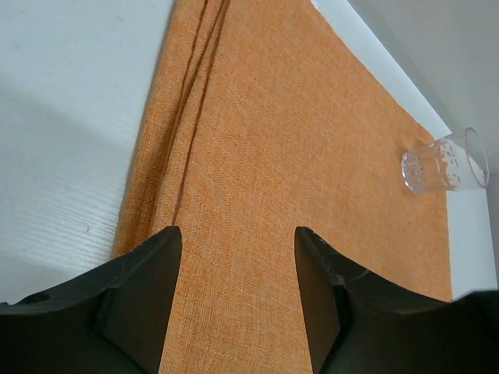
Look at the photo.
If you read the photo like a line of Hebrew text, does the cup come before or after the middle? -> before
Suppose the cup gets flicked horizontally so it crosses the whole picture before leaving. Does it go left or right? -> left
